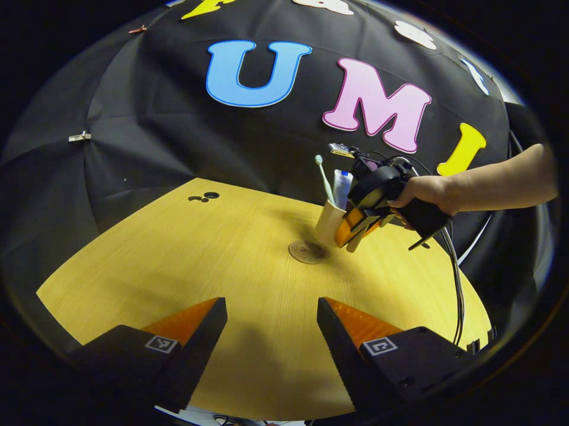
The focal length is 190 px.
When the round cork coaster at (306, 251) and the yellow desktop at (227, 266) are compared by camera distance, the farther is the round cork coaster.
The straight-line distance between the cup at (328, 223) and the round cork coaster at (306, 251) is 4.2 inches.
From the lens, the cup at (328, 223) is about 14.9 inches away.
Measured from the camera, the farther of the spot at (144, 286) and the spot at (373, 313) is the spot at (373, 313).
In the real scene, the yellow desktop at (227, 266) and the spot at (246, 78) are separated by 22.9 inches, point to point.
